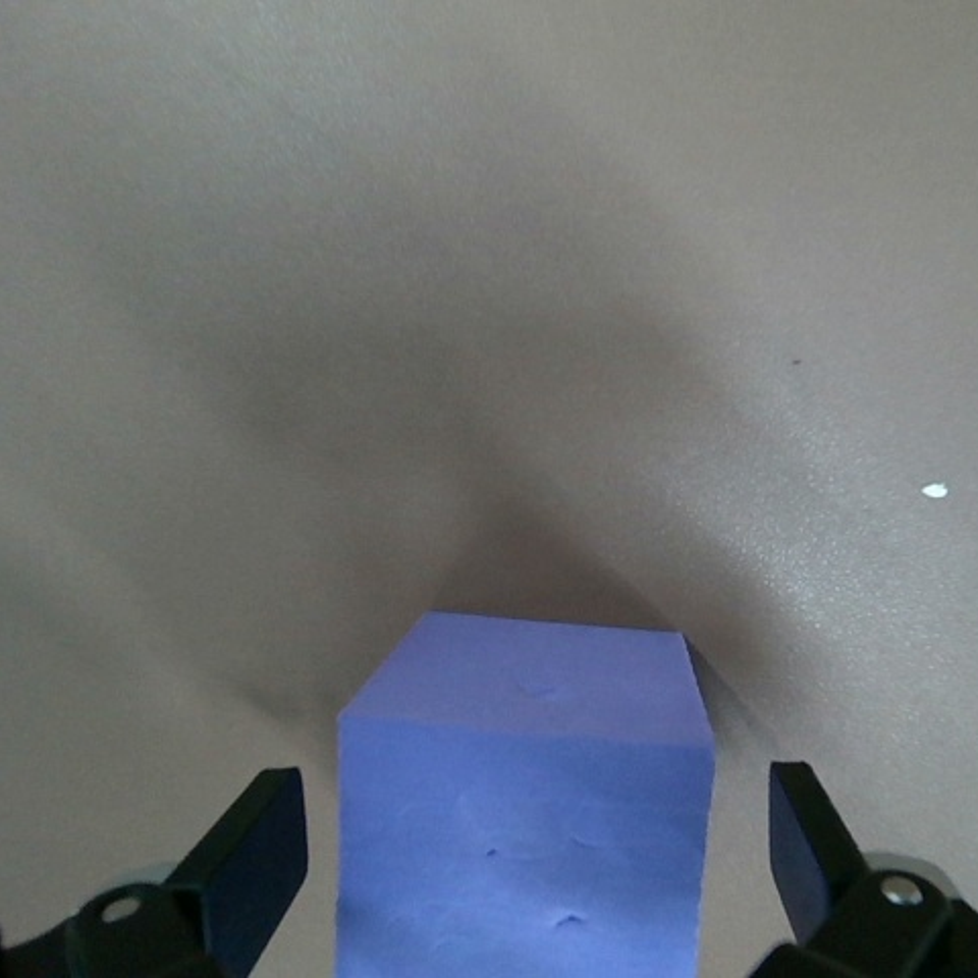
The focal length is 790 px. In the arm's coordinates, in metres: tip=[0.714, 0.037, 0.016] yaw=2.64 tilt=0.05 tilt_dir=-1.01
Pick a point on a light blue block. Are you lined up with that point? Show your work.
Light blue block: at (528, 763)
Where the gripper would land: (537, 779)
Offset right in the picture ≈ 0.003 m
Offset up in the picture ≈ 0.022 m
Picture right, in the arm's axes = (cos(yaw), sin(yaw)) = (cos(2.64), sin(2.64)) = (-0.877, 0.481)
Picture up, in the arm's axes = (-sin(yaw), cos(yaw)) = (-0.481, -0.877)
Move = offset right × picture right + offset up × picture up = 0.003 × (-0.877, 0.481) + 0.022 × (-0.481, -0.877) = (-0.013, -0.018) m
New position = tip + move = (0.714, 0.037) + (-0.013, -0.018) = (0.701, 0.019) m
Distance to move = √((-0.013)² + (-0.018)²) = 0.022 m
Lined up (within 0.02 m)? 0.022 ≥ 0.02, so no
